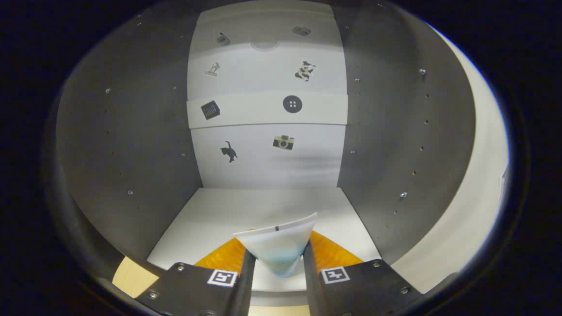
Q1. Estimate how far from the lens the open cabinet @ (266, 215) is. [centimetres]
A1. 28 centimetres, roughly.

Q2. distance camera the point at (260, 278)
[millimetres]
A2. Maybe 145 millimetres.

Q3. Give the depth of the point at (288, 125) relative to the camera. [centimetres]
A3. The depth is 33 centimetres.

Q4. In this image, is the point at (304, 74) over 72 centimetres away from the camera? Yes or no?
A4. No.

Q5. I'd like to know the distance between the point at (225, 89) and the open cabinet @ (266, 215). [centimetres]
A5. Somewhere around 31 centimetres.

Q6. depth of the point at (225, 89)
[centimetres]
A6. It's about 30 centimetres away.

